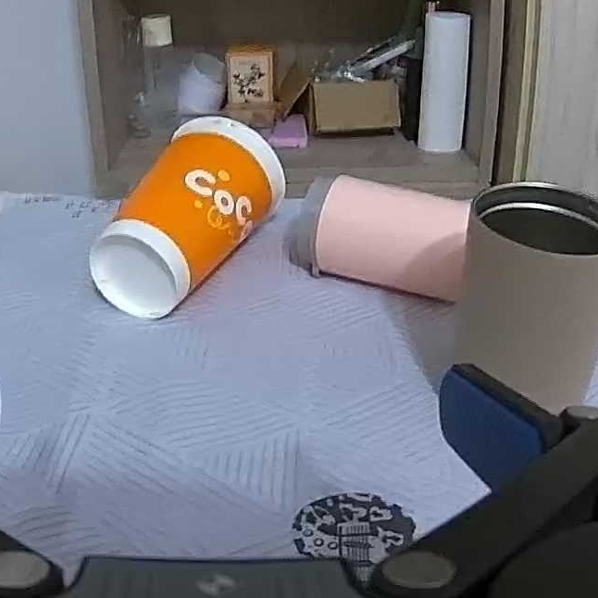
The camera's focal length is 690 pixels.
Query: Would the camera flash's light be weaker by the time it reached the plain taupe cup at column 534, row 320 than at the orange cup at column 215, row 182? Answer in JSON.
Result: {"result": "no"}
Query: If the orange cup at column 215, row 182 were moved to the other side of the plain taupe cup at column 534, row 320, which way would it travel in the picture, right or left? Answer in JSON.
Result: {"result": "right"}
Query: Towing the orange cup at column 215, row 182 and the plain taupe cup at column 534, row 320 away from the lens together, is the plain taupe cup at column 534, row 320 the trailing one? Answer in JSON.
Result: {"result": "yes"}
